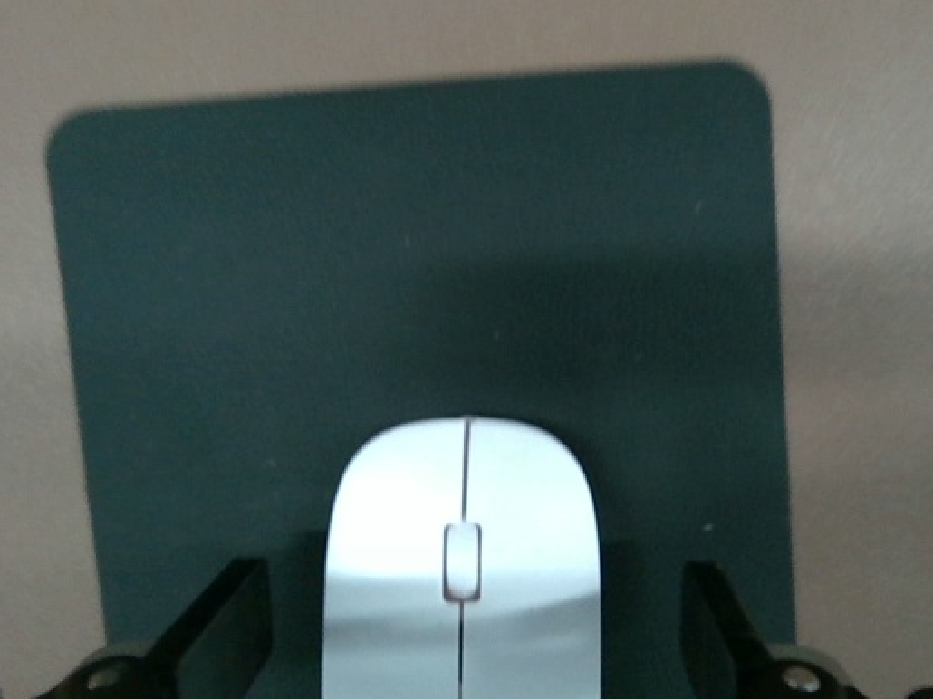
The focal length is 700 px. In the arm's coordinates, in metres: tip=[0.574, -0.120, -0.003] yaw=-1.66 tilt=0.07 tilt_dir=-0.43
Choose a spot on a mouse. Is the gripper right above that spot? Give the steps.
Mouse: pixel (461, 593)
Spot straight below the gripper: (476, 602)
Offset right in the image ≈ -0.002 m
Offset up in the image ≈ 0.011 m
Image right, in the arm's axes = (cos(yaw), sin(yaw)) = (cos(-1.66), sin(-1.66)) = (-0.089, -0.996)
Image up, in the arm's axes = (-sin(yaw), cos(yaw)) = (0.996, -0.089)
Move = offset right × image right + offset up × image up = -0.002 × (-0.089, -0.996) + 0.011 × (0.996, -0.089) = (0.011, 0.001) m
Target = tip + move = (0.574, -0.120) + (0.011, 0.001) = (0.585, -0.119) m
Length of the move = √(0.011² + 0.001²) = 0.011 m
Lined up (within 0.02 m)? 0.011 < 0.02, so yes
